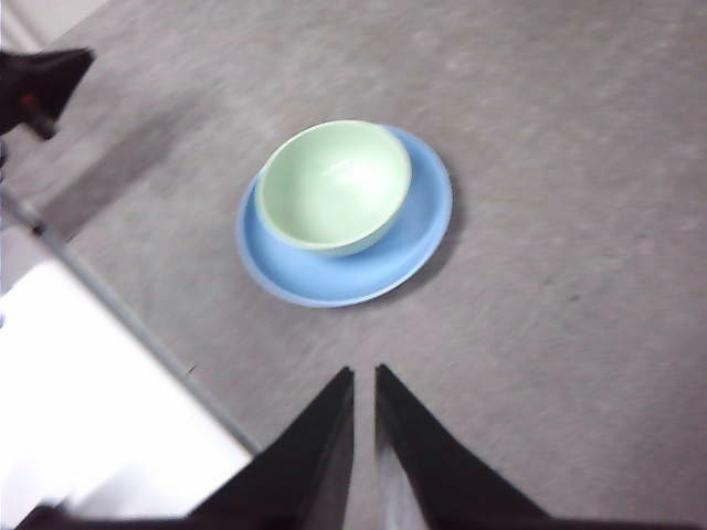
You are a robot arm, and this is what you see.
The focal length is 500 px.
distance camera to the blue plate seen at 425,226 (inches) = 17.9
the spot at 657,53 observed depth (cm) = 51.6
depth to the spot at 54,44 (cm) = 70.3
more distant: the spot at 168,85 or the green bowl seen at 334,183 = spot at 168,85
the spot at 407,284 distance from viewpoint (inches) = 17.4
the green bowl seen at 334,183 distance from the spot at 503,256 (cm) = 17.4
